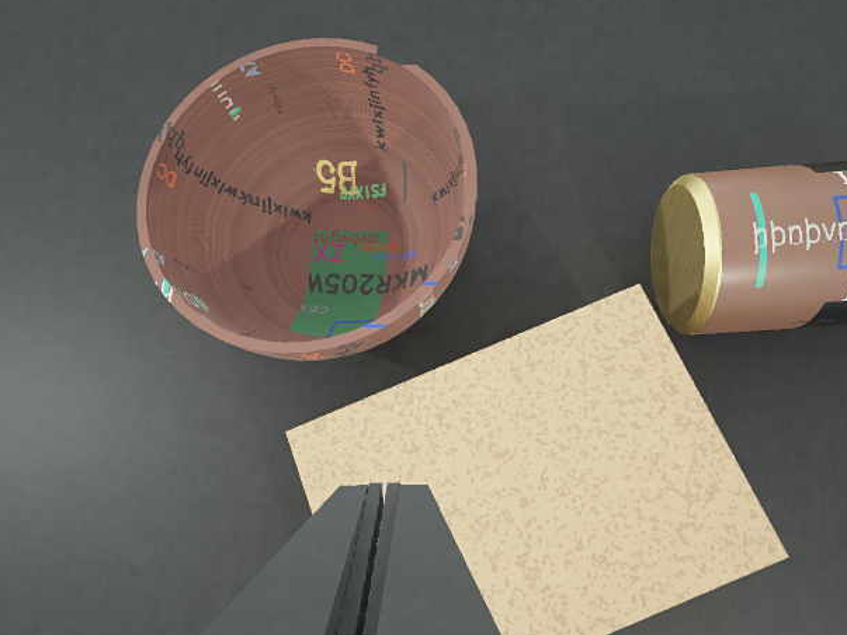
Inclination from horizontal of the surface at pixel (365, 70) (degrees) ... 85
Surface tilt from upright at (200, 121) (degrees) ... 4
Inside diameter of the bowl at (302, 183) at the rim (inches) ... 5.7
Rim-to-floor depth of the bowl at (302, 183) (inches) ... 2.8
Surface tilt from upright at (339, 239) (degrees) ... 90
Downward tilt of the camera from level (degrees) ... 72
